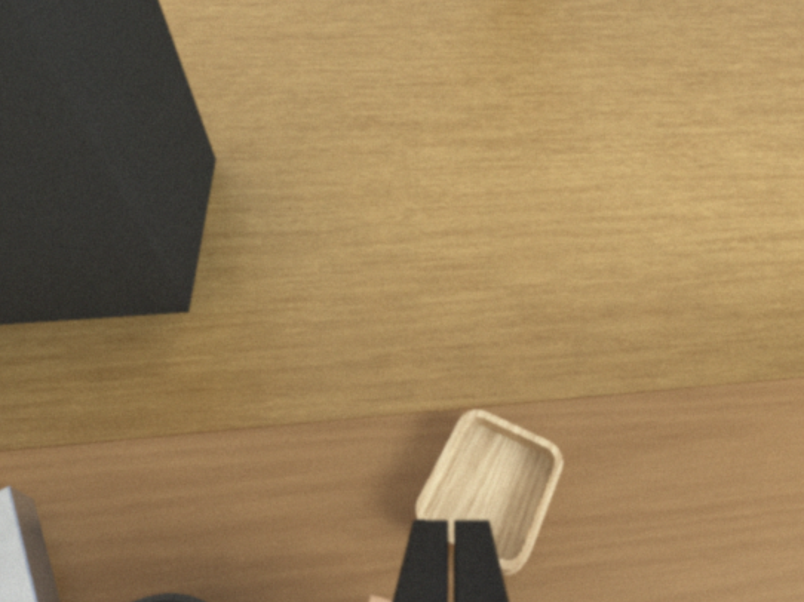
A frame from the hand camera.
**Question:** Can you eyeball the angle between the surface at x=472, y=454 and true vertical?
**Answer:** 90 degrees

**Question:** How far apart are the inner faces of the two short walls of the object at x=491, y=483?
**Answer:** 7 centimeters

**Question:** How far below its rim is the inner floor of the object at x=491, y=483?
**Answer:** 1 centimeter

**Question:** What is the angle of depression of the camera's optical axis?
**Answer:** 54 degrees

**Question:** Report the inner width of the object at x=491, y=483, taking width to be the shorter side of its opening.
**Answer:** 6 centimeters

